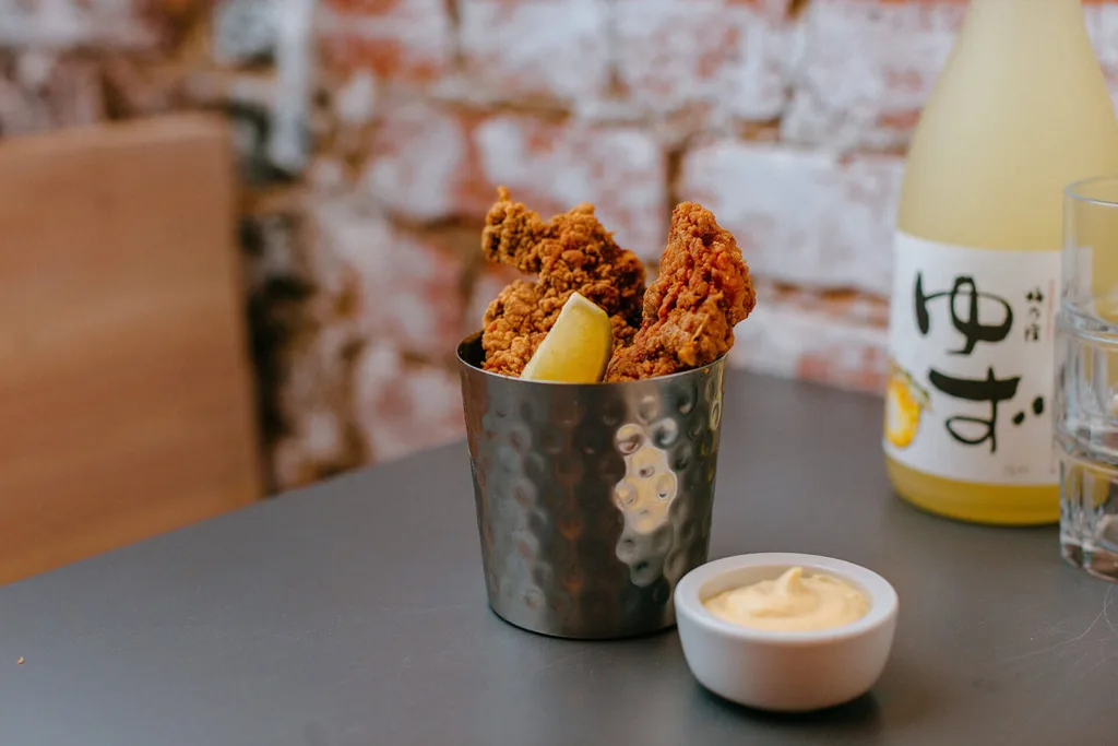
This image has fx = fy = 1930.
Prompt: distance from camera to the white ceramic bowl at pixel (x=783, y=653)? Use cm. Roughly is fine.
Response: 60 cm

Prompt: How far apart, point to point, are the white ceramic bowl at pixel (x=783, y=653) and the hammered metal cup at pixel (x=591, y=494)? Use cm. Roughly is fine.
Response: 9 cm

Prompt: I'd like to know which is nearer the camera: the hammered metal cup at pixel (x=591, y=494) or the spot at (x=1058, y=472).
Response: the hammered metal cup at pixel (x=591, y=494)

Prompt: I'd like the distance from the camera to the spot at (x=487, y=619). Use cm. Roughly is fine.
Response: 68 cm

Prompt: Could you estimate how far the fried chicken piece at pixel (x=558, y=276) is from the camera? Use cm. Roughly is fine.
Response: 68 cm

